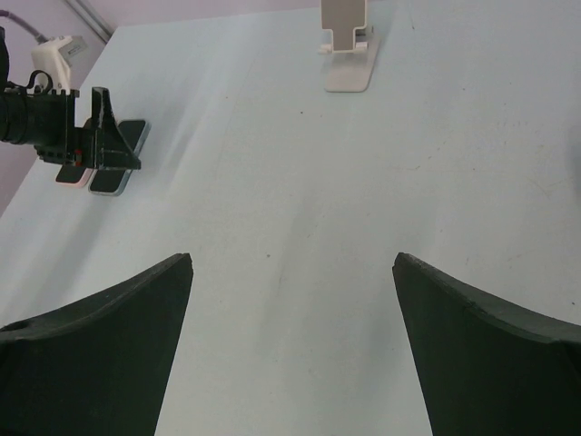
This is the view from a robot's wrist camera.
Checking: how far is the surface at (277, 284) from my camera right now (metres)?
0.430 metres
Need depth of the surface at (423, 113) from the camera. Use metres.
0.458 metres
Let me know the depth of the surface at (93, 163). Use metres.
0.448 metres
How far into the scene is the surface at (60, 43), counting from the camera (metres)?
0.418 metres
Estimate how far from the lens the surface at (306, 171) is. Use metres.
0.481 metres
For the log: distance between the surface at (60, 43) and the surface at (277, 284) (metres)?
0.388 metres
please estimate depth for the surface at (314, 183)
Use metres.
0.470 metres
The surface at (199, 183) — depth (metres)?
0.538 metres
